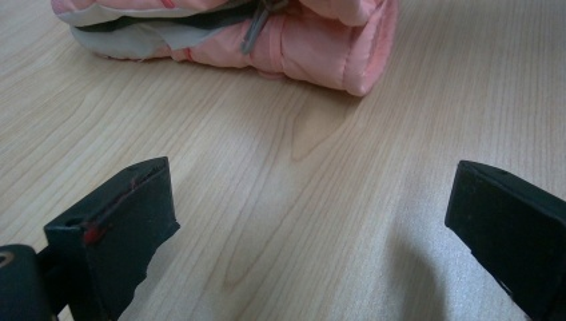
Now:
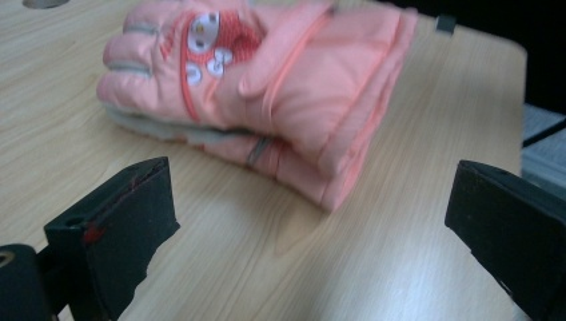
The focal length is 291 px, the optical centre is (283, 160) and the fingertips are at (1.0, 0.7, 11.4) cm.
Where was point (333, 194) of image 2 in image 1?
[358, 65]
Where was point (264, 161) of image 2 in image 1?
[264, 49]
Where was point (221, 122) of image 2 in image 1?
[201, 4]
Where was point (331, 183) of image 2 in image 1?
[355, 44]
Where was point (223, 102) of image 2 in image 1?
out of view
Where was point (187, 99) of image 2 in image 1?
out of view
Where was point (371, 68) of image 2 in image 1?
out of view
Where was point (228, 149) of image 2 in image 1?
[219, 46]
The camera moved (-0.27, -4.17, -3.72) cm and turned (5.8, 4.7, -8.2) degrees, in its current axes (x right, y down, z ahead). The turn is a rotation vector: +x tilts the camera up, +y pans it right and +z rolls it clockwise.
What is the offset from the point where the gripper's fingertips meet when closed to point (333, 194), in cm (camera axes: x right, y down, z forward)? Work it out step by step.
Match in image 1: (358, 65)
Lens distortion: small
With the camera's turn undone = (358, 65) rotated by (-5.8, -4.7, 8.2) degrees = (342, 107)
Shift in y = 107 - 194 = -87 px
Pixels from centre = 107 - 160 = -53 px
Depth = (focal length * move down - pixels from centre * move ahead) / shift = (291 * (-4.17) - (-53) * (-3.72)) / (-87) = (-1213.47 - 197.16) / (-87) = -1410.63 / (-87) = 16.2 cm
Right of the camera = (x - centre x) * depth / focal length = (333 - 283) * 16.2 / 291 = 2.8 cm
Down from the camera = (y - centre y) * depth / focal length = (194 - 160) * 16.2 / 291 = 1.9 cm
From the fingertips = (right, down, depth) - fingertips = (2.8, 1.9, 16.2) - (1.0, 0.7, 11.4) = (1.8, 1.2, 4.8) cm
Between the fingers? no
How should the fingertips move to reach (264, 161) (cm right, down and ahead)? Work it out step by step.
Match in image 1: (264, 49)
Lens distortion: small
With the camera's turn undone = (264, 49) rotated by (-5.8, -4.7, 8.2) degrees = (255, 78)
Shift in y = 78 - 161 = -83 px
Pixels from centre = 78 - 160 = -82 px
Depth = (focal length * move down - pixels from centre * move ahead) / shift = (291 * (-4.17) - (-82) * (-3.72)) / (-83) = (-1213.47 - 305.04) / (-83) = -1518.51 / (-83) = 18.3 cm
Right of the camera = (x - centre x) * depth / focal length = (264 - 283) * 18.3 / 291 = -1.2 cm
Down from the camera = (y - centre y) * depth / focal length = (161 - 160) * 18.3 / 291 = 0.1 cm
From the fingertips = (right, down, depth) - fingertips = (-1.2, 0.1, 18.3) - (1.0, 0.7, 11.4) = (-2.2, -0.6, 6.9) cm
Between the fingers? no
